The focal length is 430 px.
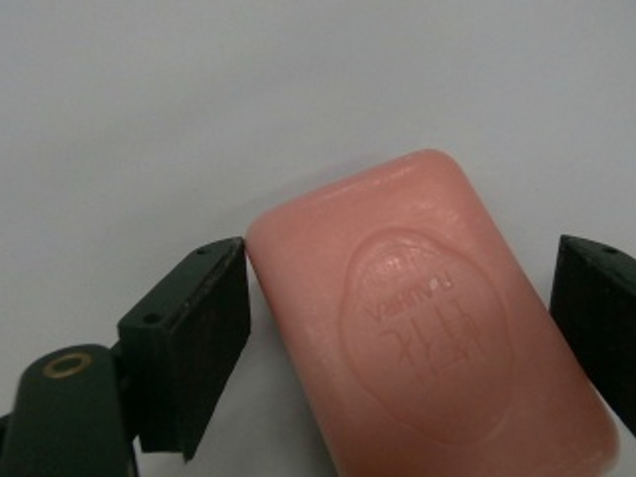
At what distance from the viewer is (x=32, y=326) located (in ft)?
0.386

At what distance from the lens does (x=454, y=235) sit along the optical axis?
0.091 metres

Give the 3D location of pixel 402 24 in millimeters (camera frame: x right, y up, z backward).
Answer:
(29, 72, -143)

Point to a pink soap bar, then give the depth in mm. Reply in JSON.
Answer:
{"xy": [432, 318], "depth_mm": 86}

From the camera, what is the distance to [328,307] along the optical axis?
88mm

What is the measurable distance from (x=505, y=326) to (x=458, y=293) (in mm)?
12

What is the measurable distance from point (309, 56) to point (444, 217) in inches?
3.11

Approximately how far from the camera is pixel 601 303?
7.4cm

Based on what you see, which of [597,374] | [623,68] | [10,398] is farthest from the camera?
[623,68]

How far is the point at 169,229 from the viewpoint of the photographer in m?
0.124

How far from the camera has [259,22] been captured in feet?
0.480

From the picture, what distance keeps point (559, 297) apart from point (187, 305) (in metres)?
0.073

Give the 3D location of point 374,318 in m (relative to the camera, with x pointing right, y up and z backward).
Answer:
(0.012, -0.016, -0.086)

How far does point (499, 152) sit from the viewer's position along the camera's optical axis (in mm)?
126

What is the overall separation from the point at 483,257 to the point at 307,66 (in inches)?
3.43

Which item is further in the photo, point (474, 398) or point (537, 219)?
point (537, 219)

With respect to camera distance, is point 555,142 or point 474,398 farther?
point 555,142

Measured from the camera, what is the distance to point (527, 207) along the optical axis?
12.0 cm
